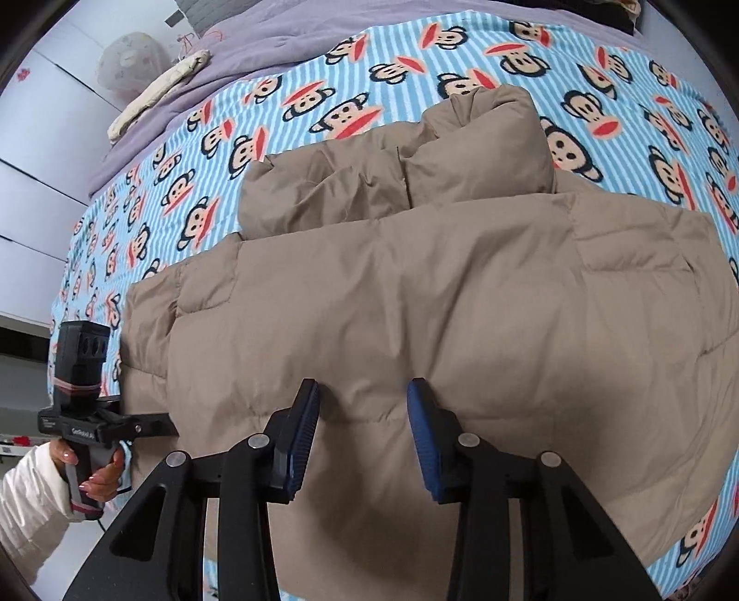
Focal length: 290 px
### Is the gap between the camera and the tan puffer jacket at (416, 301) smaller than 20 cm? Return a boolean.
true

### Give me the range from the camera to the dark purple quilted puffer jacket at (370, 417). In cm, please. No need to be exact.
no dark purple quilted puffer jacket in view

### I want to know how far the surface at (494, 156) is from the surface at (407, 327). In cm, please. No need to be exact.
approx. 11 cm

